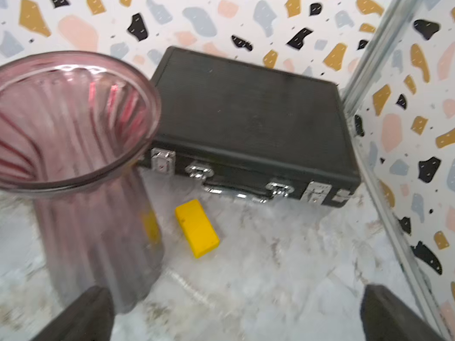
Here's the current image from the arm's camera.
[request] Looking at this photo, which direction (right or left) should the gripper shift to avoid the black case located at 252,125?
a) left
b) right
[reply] a
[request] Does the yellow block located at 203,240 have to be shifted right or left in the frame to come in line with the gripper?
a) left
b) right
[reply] b
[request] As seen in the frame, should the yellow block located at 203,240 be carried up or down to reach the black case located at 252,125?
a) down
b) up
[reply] b
